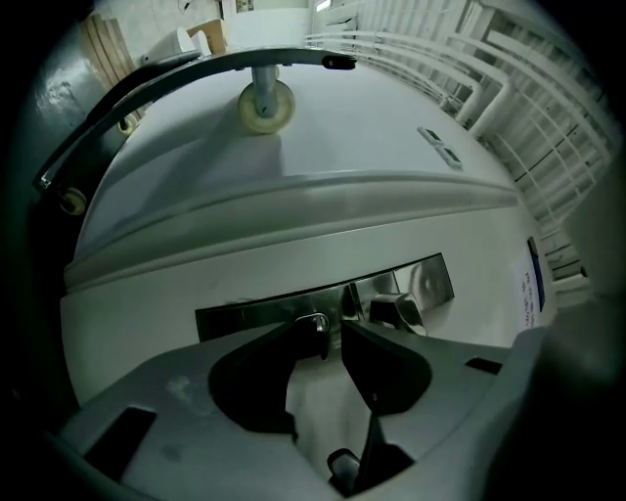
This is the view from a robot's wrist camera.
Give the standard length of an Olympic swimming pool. An Olympic swimming pool is 50 metres long.
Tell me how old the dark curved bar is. Can't tell its age from the photo.
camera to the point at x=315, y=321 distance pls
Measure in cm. Around 13.4 centimeters.
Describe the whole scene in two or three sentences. A gripper with dark-tipped jaws reaches toward a shiny metal plate on a smooth white surface, seen through a wide, rounded lens. A dark curved bar on a post stands at the far side of the surface. White wire racks are on the right, and some assorted items are in the background at the top left.
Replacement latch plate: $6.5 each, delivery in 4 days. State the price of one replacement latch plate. One replacement latch plate costs $6.5.
